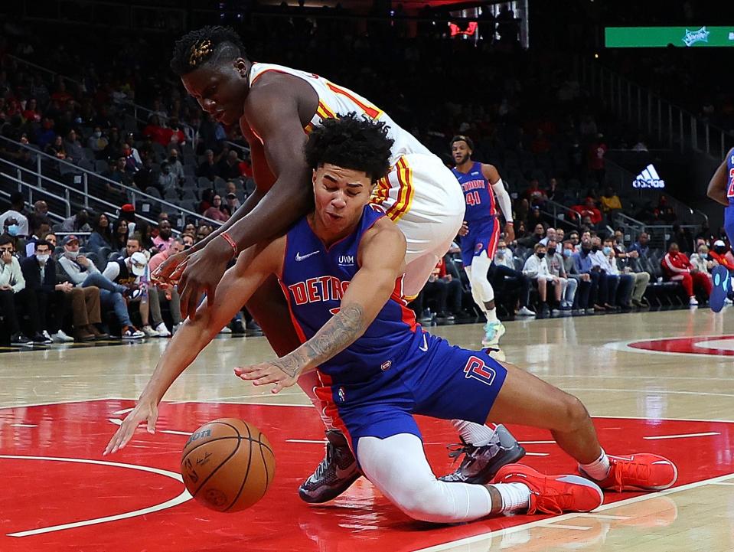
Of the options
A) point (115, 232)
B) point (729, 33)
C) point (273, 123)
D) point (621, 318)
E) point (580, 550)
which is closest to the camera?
point (580, 550)

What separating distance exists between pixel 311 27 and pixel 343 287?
919 inches

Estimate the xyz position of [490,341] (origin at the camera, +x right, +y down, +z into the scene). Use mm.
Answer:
(1217, 642, 11102)

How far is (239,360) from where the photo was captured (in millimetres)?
10031

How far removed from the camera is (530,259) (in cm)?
1770

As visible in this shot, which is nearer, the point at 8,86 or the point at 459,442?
the point at 459,442

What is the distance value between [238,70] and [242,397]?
3631 mm

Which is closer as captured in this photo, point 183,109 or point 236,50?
point 236,50

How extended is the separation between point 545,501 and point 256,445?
3.16 feet

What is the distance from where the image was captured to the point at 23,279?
39.4 ft

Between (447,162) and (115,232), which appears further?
(447,162)

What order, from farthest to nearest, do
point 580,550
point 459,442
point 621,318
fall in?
point 621,318, point 459,442, point 580,550

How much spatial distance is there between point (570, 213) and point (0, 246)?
1378 cm

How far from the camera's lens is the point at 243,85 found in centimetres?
397

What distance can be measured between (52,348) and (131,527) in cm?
871

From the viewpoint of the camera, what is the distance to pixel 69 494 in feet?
13.3

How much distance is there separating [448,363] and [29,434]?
2765mm

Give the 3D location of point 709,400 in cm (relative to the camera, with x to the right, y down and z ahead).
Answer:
(204, 74, 670)

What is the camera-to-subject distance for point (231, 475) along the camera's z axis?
334 cm

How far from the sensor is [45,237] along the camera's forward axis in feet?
41.6

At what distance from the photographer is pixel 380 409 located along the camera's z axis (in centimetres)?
359

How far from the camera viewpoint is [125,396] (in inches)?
292

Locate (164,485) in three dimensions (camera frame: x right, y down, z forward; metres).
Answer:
(-0.76, 0.78, 4.21)
